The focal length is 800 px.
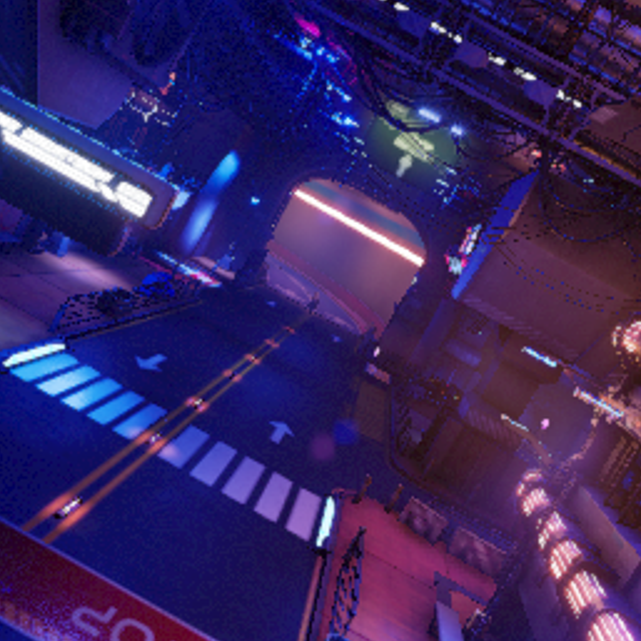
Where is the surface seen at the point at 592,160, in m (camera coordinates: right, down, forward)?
(9.42, -5.54, 27.35)

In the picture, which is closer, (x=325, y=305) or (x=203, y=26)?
(x=203, y=26)

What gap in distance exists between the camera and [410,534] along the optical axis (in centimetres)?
2678

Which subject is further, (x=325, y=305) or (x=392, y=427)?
(x=325, y=305)

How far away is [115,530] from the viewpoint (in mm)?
17669

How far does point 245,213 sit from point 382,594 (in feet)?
153

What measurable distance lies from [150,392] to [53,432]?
22.4 ft

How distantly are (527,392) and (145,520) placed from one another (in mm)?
21408

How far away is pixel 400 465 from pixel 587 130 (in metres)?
19.9

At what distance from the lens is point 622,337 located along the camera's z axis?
1900cm

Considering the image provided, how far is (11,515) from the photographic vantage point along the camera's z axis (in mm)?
16119

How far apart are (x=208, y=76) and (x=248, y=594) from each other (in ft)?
70.6

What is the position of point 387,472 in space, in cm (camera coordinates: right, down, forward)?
(283, 631, 3327)

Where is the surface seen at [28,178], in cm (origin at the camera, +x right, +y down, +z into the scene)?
(-502, -246, 1383)

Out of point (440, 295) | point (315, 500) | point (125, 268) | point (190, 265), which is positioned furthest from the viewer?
point (440, 295)

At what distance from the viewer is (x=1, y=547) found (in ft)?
49.1

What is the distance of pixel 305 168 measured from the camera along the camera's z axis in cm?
6358

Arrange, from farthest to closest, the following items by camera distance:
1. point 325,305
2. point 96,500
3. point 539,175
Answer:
1. point 325,305
2. point 539,175
3. point 96,500

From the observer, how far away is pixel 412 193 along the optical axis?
207 ft

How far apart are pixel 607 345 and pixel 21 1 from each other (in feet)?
87.6

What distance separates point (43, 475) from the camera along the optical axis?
18.3 meters

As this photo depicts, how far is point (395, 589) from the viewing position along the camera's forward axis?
21905 millimetres
